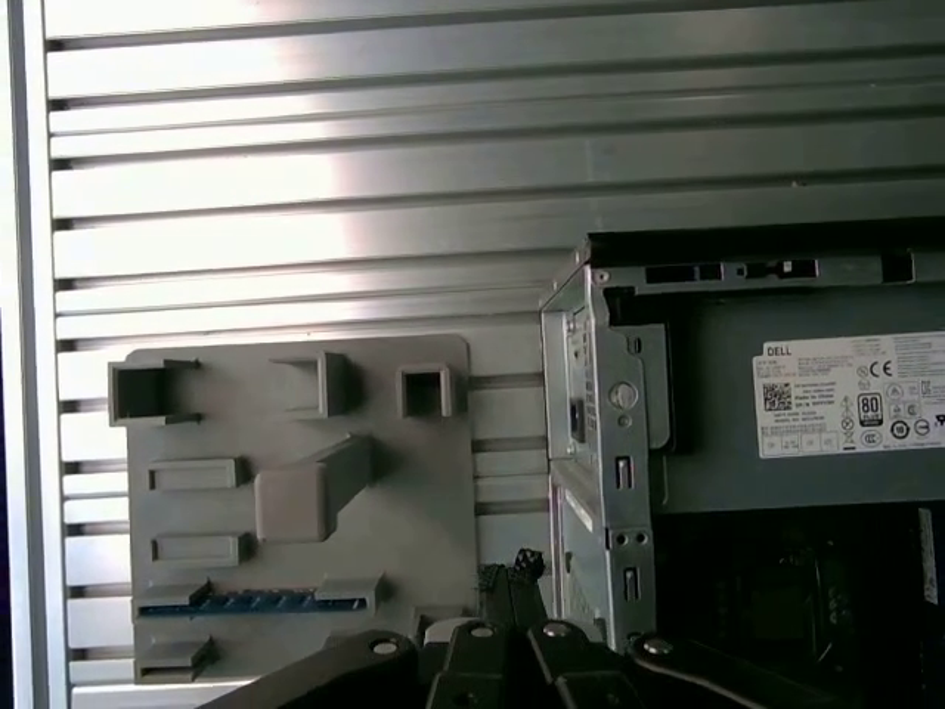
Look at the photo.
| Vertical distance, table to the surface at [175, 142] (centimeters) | 0.0 |
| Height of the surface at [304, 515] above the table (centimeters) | 14.3 |
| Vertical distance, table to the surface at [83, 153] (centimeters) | 0.0 |
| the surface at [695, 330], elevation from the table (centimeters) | 15.6 |
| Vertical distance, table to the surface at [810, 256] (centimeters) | 16.5 |
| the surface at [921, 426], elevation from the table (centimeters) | 15.4 |
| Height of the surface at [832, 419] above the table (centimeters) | 15.4 |
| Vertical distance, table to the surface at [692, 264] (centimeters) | 16.4 |
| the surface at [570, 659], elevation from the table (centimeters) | 26.1 |
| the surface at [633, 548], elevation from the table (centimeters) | 16.7 |
